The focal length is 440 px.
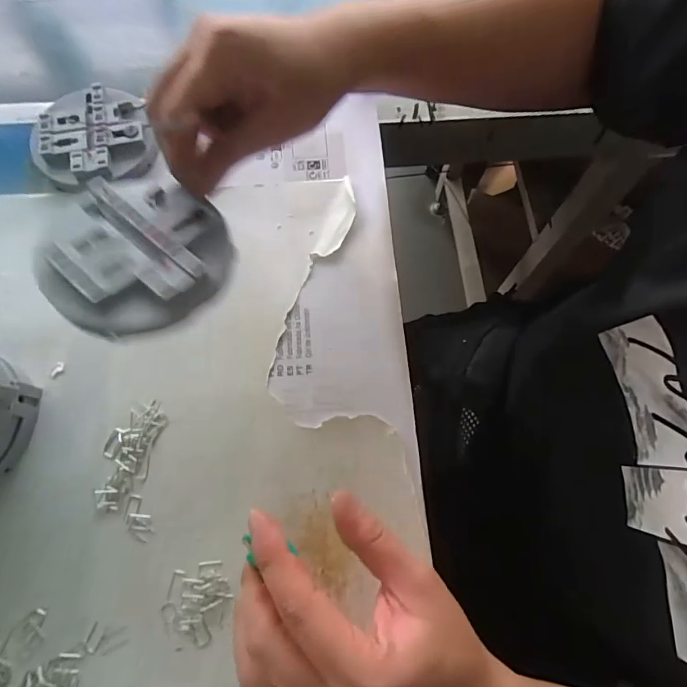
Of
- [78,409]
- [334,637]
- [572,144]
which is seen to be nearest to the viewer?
[334,637]

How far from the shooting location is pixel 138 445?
0.307m

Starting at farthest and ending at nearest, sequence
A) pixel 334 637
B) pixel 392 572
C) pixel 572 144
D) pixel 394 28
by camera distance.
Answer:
pixel 572 144, pixel 394 28, pixel 392 572, pixel 334 637

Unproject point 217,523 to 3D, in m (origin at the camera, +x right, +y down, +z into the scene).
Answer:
(-0.084, 0.119, 0.294)

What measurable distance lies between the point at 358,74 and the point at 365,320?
0.164 m

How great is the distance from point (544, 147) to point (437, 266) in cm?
97.5

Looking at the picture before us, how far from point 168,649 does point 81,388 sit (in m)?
0.183

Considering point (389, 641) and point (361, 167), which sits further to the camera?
point (361, 167)

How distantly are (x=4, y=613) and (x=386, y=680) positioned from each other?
0.797 feet

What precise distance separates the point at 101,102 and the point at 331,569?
421 millimetres

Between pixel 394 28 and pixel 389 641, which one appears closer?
pixel 389 641

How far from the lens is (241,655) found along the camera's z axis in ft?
0.701

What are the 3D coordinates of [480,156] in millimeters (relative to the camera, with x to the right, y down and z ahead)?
(143, -196, 462)

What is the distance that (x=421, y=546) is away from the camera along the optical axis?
282mm

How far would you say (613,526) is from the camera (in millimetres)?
320

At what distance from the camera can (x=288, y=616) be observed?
0.647ft

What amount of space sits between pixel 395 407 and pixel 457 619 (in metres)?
0.134

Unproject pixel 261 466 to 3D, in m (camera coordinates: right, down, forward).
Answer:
(-0.056, 0.085, 0.306)

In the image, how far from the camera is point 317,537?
11.56 inches

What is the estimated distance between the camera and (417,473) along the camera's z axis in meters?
0.304

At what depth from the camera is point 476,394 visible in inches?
15.47

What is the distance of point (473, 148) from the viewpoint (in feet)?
1.482
